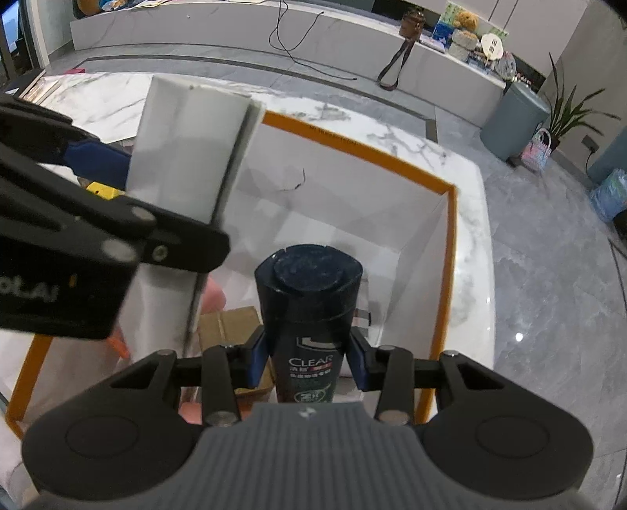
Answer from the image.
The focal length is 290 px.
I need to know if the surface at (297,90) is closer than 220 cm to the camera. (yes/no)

Yes.

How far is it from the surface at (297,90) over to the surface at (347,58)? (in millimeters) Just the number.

407

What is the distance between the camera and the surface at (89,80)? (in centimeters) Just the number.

42.2

